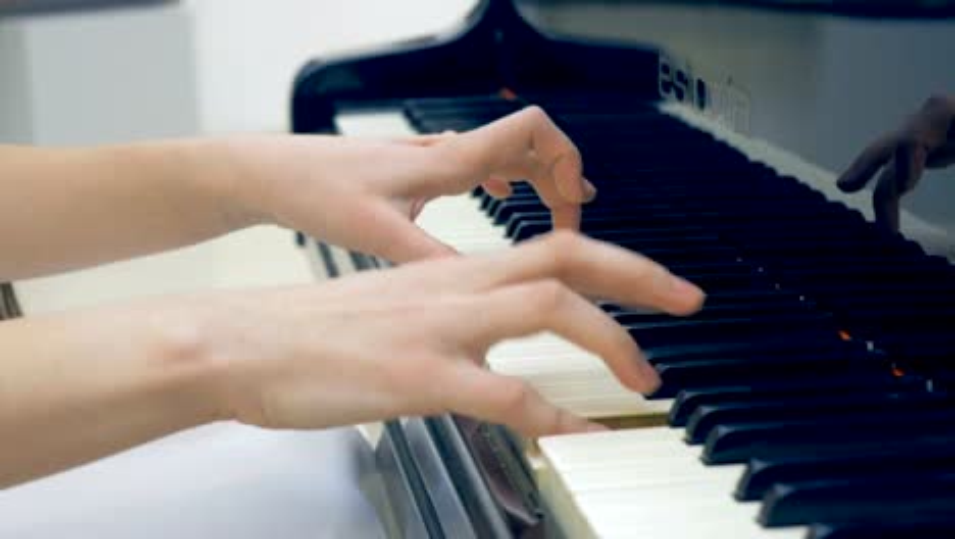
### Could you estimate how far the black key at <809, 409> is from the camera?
27.9 in

